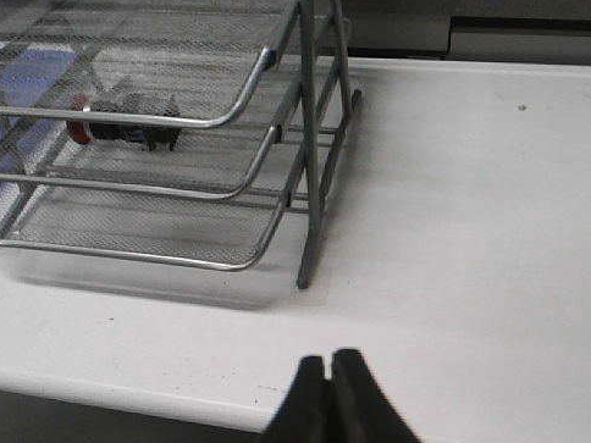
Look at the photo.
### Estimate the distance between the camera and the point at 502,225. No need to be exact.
52 centimetres

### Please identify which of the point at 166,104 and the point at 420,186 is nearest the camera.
the point at 166,104

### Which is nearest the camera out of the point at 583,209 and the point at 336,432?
the point at 336,432

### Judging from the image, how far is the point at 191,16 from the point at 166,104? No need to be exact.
13 centimetres

